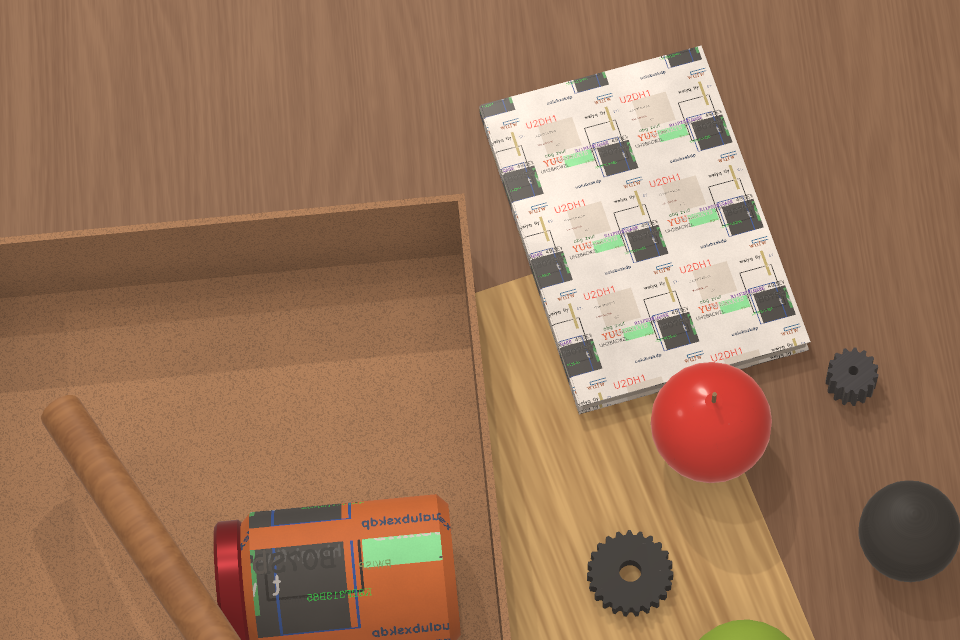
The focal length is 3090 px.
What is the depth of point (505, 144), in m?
1.853
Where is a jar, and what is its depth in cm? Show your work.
Position in the image: (340, 572)
Edge pixels: (216, 588), (453, 566)
Apparent size = √((453 − 216)² + (588 − 566)²) = 238 px
Physical size ≈ 12.8 cm
Distance = focal length × physical size ÷ apparent size = 3090 × 12.8 ÷ 238 = 166.2 cm
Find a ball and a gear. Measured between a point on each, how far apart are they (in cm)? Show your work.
Ball: at (909, 531), depth ≈ 170.3 cm
Gear: at (622, 589), depth ≈ 174.1 cm
Offset across the image ≈ 16.0 cm
Depth offset = 174.1 − 170.3 = 3.8 cm
Straight-line distance = √(offset across the image² + depth offset²) = √(16.0² + 3.8²) = 16.4 cm
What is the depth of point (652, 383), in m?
1.788
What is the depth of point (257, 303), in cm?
182.4
